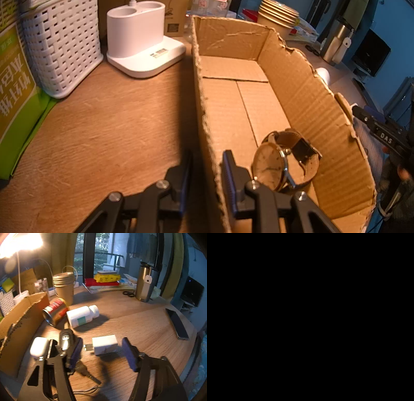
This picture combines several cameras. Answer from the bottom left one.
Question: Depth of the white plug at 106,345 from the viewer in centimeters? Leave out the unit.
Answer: 12.3

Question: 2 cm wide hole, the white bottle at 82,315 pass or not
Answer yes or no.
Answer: no

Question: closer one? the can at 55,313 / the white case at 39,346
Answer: white case

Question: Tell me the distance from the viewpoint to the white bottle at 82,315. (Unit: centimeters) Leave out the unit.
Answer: 17.6

